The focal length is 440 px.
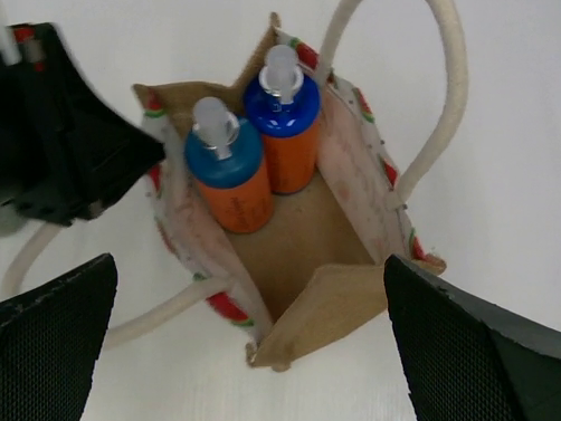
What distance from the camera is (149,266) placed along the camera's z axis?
417 mm

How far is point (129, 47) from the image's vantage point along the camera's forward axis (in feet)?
1.63

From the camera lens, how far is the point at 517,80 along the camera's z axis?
466mm

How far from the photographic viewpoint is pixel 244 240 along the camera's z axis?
0.42 metres

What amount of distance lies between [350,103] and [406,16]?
0.25m

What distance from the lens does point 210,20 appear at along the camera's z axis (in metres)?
0.50

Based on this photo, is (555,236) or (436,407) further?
(555,236)

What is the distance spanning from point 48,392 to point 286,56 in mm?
227

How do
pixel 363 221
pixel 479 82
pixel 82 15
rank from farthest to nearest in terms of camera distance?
pixel 82 15, pixel 479 82, pixel 363 221

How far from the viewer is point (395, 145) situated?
1.468 feet

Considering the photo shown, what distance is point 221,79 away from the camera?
47.9cm

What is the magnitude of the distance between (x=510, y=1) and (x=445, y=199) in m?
0.26

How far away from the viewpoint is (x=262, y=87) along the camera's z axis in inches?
11.56

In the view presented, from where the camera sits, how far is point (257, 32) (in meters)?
0.50

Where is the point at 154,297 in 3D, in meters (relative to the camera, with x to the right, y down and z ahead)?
(-0.118, 0.082, 0.407)

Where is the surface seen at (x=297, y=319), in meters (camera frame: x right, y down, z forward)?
(0.012, 0.076, 0.307)

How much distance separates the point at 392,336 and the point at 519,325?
1.040ft

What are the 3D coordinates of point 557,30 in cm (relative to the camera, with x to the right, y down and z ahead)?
(30.2, -19.7, 48.3)

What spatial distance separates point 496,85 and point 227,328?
1.216 ft

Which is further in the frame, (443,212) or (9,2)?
(9,2)

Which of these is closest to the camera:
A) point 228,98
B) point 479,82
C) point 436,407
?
point 436,407

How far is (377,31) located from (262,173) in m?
0.27

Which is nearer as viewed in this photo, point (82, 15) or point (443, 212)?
point (443, 212)
